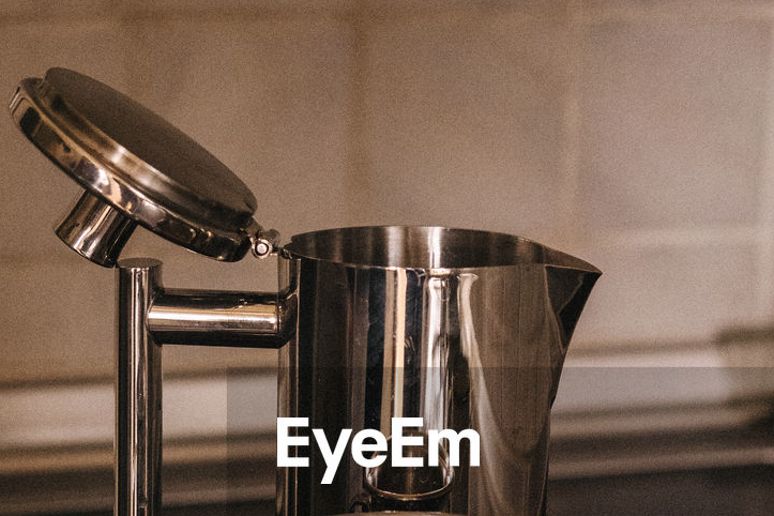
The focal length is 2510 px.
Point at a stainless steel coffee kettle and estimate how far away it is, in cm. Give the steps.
Position in the image: (323, 328)
Edges: (11, 109), (546, 446)
Apparent size = sqrt((546 - 11)^2 + (446 - 109)^2) = 632 px
Physical size: about 18.2 cm
Depth = focal length * physical size / apparent size = 2510 * 18.2 / 632 = 72.3 cm
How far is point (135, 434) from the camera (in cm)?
74.3
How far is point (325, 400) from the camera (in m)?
0.725
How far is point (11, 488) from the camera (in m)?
1.067
